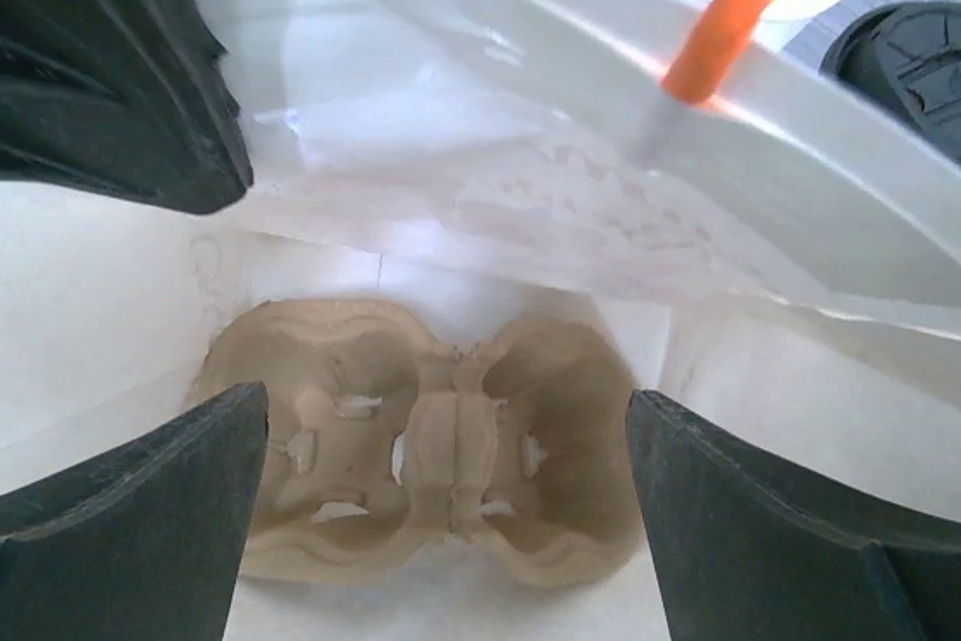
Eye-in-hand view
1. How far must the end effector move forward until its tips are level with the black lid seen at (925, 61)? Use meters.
About 0.171 m along the axis.
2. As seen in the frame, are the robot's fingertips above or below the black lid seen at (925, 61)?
In the frame, the robot's fingertips are below the black lid seen at (925, 61).
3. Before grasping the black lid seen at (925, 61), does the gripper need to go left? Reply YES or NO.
NO
